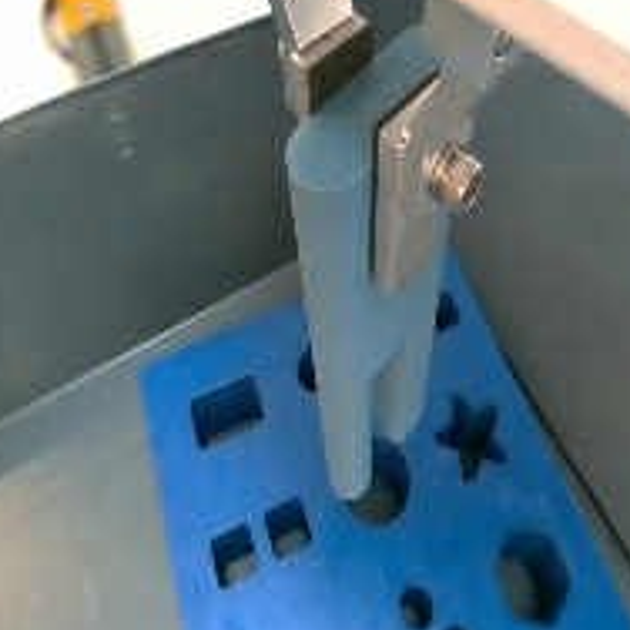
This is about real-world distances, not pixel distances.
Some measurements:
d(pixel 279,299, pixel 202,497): 15.2 cm
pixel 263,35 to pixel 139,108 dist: 8.8 cm
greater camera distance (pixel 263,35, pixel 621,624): Pixel 263,35
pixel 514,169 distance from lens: 39.8 cm
